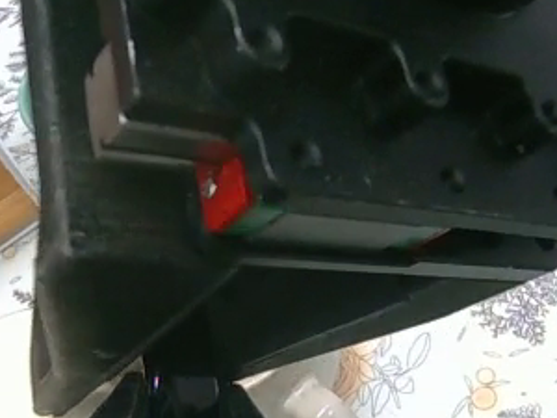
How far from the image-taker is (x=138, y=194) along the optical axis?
74 millimetres

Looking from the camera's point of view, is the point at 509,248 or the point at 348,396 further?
the point at 348,396

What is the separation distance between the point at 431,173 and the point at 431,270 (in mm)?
20

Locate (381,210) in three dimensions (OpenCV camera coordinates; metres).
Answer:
(0.010, 0.000, 0.075)

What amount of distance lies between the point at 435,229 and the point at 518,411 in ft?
0.933

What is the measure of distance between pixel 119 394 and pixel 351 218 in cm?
6.9

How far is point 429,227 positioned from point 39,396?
0.082 m

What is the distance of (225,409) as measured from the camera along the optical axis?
121 millimetres

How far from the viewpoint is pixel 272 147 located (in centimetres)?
6.8

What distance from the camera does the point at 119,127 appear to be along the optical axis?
6.6 centimetres

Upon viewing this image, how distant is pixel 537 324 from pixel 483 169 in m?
0.298

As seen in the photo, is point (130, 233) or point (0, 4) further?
point (0, 4)

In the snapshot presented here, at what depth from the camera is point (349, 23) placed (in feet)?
0.236

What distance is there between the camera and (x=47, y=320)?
0.285 ft

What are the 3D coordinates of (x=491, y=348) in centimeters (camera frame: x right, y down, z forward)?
(10.1, 6.7, 35.4)

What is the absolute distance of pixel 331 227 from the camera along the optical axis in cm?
7.8

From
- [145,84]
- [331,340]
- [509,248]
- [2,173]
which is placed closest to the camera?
[145,84]

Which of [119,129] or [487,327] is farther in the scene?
[487,327]

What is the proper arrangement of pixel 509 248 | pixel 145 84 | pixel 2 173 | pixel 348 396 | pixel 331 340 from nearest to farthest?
1. pixel 145 84
2. pixel 509 248
3. pixel 331 340
4. pixel 348 396
5. pixel 2 173

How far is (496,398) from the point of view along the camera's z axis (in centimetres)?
34.1

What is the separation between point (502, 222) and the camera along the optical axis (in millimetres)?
84

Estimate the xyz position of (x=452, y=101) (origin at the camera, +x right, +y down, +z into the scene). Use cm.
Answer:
(1.9, -1.1, 8.4)

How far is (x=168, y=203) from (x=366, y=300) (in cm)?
4.6
